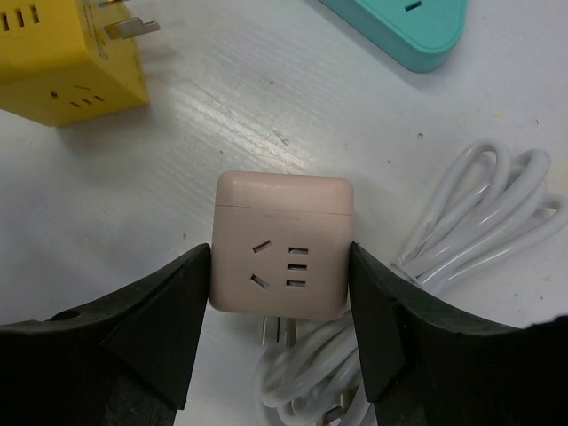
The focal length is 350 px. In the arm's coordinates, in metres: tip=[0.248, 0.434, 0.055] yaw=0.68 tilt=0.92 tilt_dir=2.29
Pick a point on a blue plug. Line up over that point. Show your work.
Blue plug: at (419, 33)
Going straight down, the gripper lands at: (278, 254)
Offset right in the picture ≈ 0.065 m
Offset up in the picture ≈ 0.104 m
Picture right, in the arm's axes = (cos(yaw), sin(yaw)) = (cos(0.68), sin(0.68)) = (0.778, 0.629)
Picture up, in the arm's axes = (-sin(yaw), cos(yaw)) = (-0.629, 0.778)
Move = offset right * picture right + offset up * picture up = 0.065 * (0.778, 0.629) + 0.104 * (-0.629, 0.778) = (-0.015, 0.122) m
Goal = tip + move = (0.248, 0.434) + (-0.015, 0.122) = (0.233, 0.556) m
Length of the move = sqrt((-0.015)^2 + 0.122^2) = 0.123 m
Lined up already (within 0.02 m)? 0.123 >= 0.02, so no
